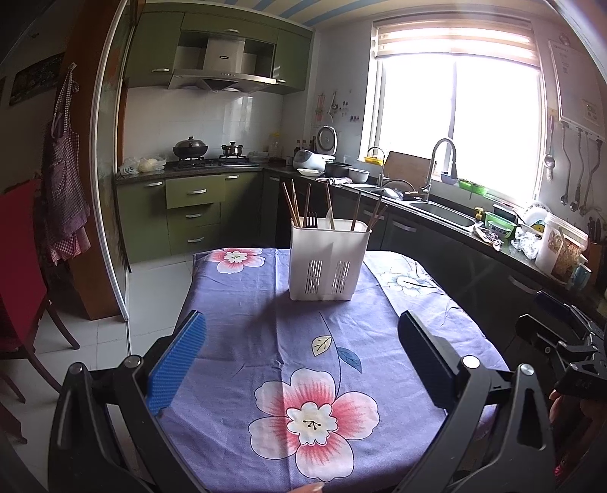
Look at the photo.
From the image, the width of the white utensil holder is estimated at 0.137 m.
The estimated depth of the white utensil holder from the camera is 0.426 m.
